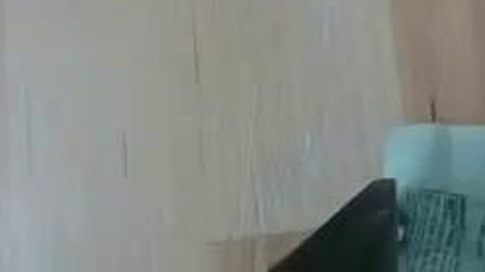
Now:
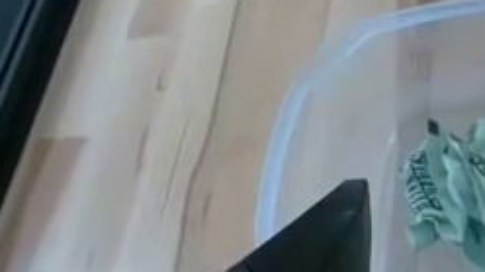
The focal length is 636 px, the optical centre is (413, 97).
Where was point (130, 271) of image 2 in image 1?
out of view
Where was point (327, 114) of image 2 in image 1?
out of view
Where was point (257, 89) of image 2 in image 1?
out of view
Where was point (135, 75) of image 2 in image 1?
out of view
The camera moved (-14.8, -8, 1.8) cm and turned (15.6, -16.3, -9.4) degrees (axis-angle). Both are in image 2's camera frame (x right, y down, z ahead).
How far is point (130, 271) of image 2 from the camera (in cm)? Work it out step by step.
Match in image 1: out of view, so can't triangulate
Estimated depth ~ 26.6 cm
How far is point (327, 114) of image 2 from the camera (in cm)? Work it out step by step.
Match in image 1: out of view, so can't triangulate
Estimated depth ~ 25.6 cm
